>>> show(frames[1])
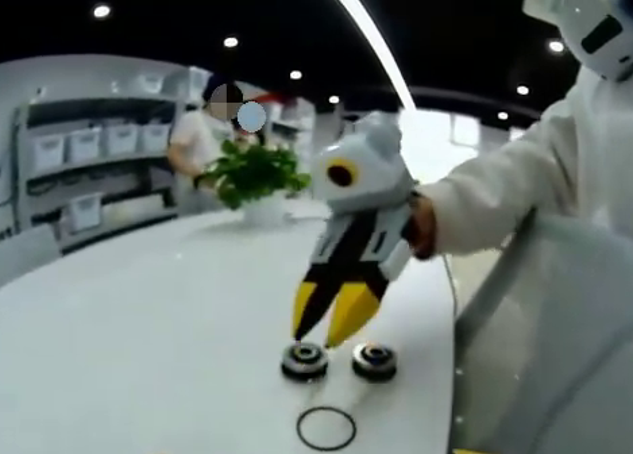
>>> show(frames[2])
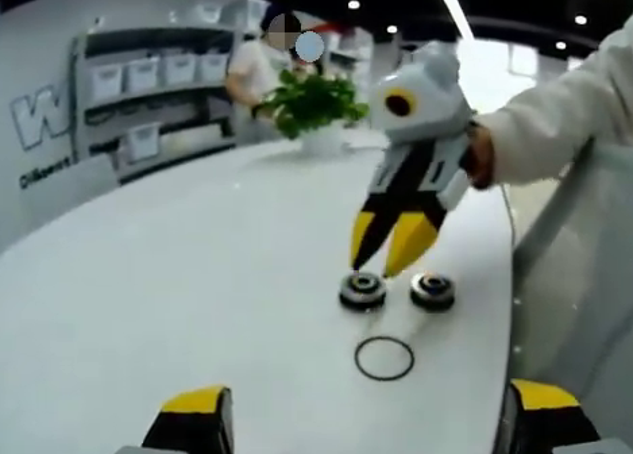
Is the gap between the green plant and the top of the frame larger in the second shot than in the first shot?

no

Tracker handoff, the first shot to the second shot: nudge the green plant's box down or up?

up

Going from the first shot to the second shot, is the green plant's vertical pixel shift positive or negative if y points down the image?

negative

